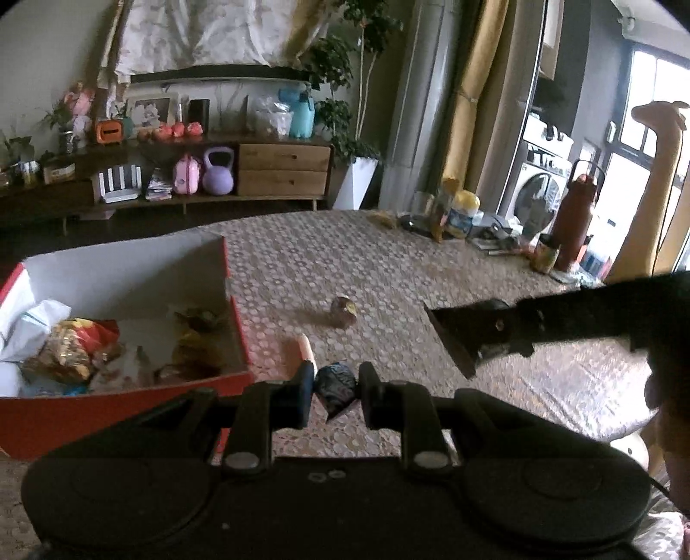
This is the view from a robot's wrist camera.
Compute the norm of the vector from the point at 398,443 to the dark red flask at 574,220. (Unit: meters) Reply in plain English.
About 0.73 m apart.

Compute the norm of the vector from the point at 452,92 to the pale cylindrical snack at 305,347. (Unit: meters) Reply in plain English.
About 1.81 m apart.

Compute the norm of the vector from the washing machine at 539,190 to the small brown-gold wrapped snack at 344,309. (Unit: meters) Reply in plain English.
About 2.15 m apart.

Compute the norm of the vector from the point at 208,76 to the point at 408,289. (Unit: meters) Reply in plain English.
About 1.72 m apart.

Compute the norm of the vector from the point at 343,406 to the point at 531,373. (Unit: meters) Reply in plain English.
About 0.38 m apart.

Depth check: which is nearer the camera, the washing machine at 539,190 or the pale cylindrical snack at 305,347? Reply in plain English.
The nearer one is the pale cylindrical snack.

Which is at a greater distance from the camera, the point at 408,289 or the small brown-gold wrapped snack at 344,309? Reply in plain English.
The point at 408,289 sits farther back.

